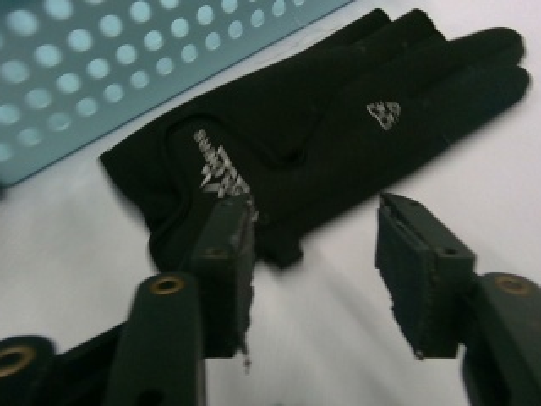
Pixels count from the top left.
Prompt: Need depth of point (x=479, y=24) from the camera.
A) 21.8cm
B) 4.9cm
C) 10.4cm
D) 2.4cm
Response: A

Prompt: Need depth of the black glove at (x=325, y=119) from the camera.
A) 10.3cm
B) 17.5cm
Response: B

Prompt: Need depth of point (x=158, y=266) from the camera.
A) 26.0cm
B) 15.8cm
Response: B

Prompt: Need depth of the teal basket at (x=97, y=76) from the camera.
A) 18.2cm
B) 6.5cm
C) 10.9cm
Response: A

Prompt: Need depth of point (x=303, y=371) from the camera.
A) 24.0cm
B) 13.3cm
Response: B

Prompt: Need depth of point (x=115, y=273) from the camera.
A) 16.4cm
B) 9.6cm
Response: A

